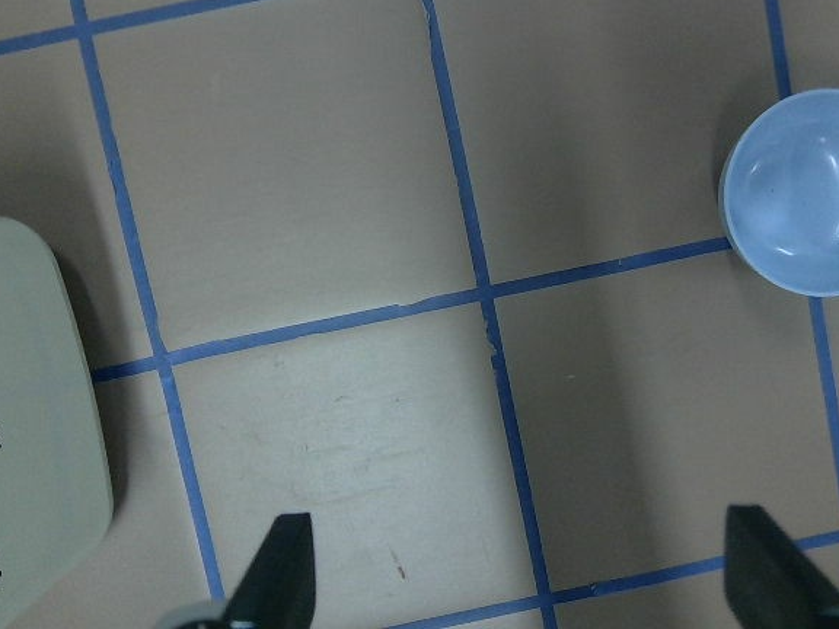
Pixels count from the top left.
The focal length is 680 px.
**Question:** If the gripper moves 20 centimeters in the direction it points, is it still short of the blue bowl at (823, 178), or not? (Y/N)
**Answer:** Y

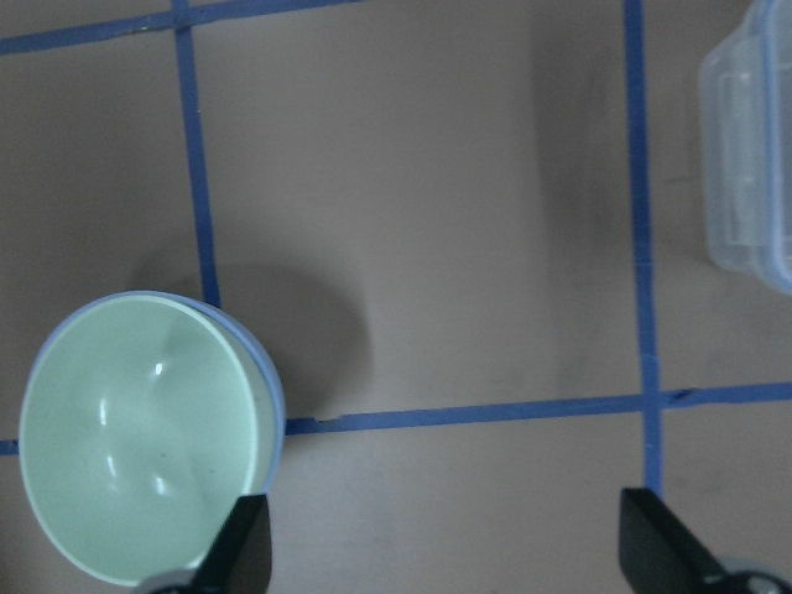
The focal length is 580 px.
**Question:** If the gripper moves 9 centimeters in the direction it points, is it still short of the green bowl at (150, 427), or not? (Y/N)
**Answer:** Y

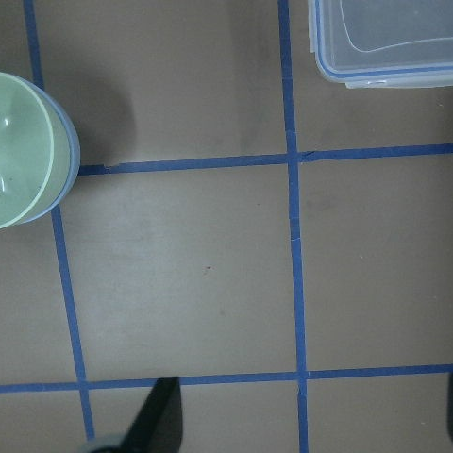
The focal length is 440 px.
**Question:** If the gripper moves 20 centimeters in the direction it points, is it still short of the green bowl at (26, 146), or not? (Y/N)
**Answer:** Y

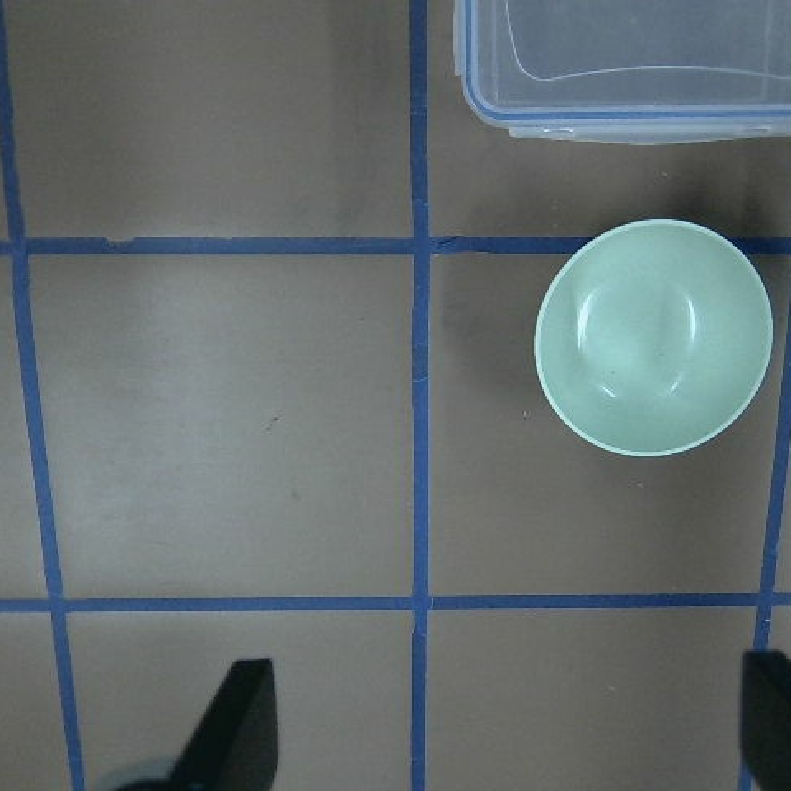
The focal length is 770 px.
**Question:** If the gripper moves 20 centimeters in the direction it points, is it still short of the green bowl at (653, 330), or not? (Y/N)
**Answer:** Y

